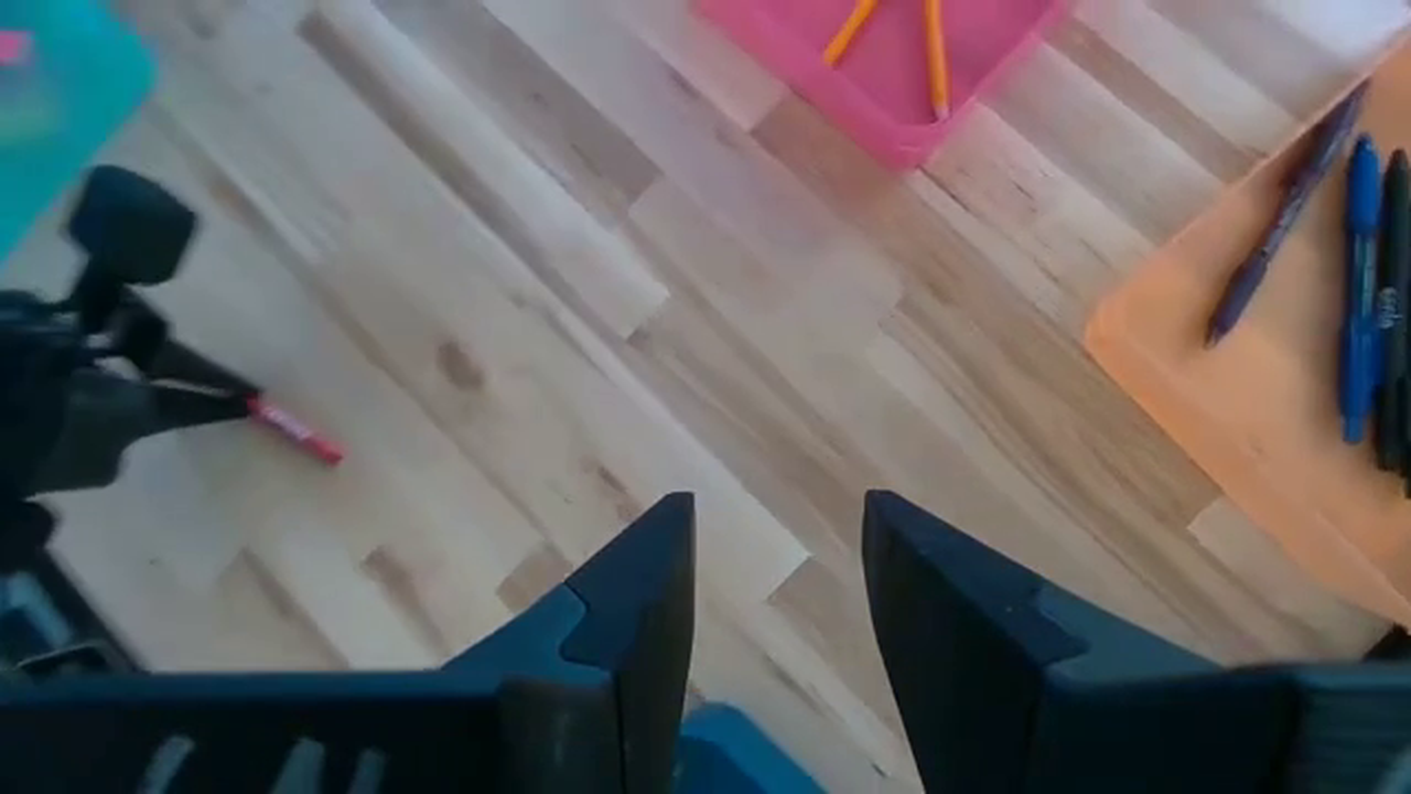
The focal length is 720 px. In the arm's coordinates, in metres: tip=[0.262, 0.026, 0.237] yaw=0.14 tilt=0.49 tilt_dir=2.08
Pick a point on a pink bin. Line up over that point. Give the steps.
Pink bin: at (869, 95)
Spot straight below the gripper: (837, 484)
Gap right in the image ≈ 0.019 m
Gap up in the image ≈ 0.199 m
Image right, in the arm's axes = (cos(yaw), sin(yaw)) = (cos(0.14), sin(0.14)) = (0.990, 0.140)
Image up, in the arm's axes = (-sin(yaw), cos(yaw)) = (-0.140, 0.990)
Move = gap right · image right + gap up · image up = 0.019 · (0.990, 0.140) + 0.199 · (-0.140, 0.990) = (-0.009, 0.200) m
Goal = tip + move = (0.262, 0.026) + (-0.009, 0.200) = (0.253, 0.226) m
Length of the move = √((-0.009)² + 0.200²) = 0.200 m
Lined up to begin with (within 0.02 m)? 0.200 ≥ 0.02, so no
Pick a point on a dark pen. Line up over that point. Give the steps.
Dark pen: at (1334, 129)
Spot straight below the gripper: (837, 484)
Gap right in the image ≈ 0.230 m
Gap up in the image ≈ 0.164 m
Image right, in the arm's axes = (cos(yaw), sin(yaw)) = (cos(0.14), sin(0.14)) = (0.990, 0.140)
Image up, in the arm's axes = (-sin(yaw), cos(yaw)) = (-0.140, 0.990)
Move = gap right · image right + gap up · image up = 0.230 · (0.990, 0.140) + 0.164 · (-0.140, 0.990) = (0.205, 0.195) m
Goal = tip + move = (0.262, 0.026) + (0.205, 0.195) = (0.467, 0.221) m
Length of the move = √(0.205² + 0.195²) = 0.283 m
Lined up to begin with (within 0.02 m)? 0.283 ≥ 0.02, so no
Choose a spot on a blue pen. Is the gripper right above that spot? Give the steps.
Blue pen: at (1363, 168)
Spot straight below the gripper: (837, 484)
Gap right in the image ≈ 0.241 m
Gap up in the image ≈ 0.145 m
Image right, in the arm's axes = (cos(yaw), sin(yaw)) = (cos(0.14), sin(0.14)) = (0.990, 0.140)
Image up, in the arm's axes = (-sin(yaw), cos(yaw)) = (-0.140, 0.990)
Move = gap right · image right + gap up · image up = 0.241 · (0.990, 0.140) + 0.145 · (-0.140, 0.990) = (0.218, 0.177) m
Goal = tip + move = (0.262, 0.026) + (0.218, 0.177) = (0.480, 0.203) m
Length of the move = √(0.218² + 0.177²) = 0.281 m
Lined up (within 0.02 m)? 0.281 ≥ 0.02, so no
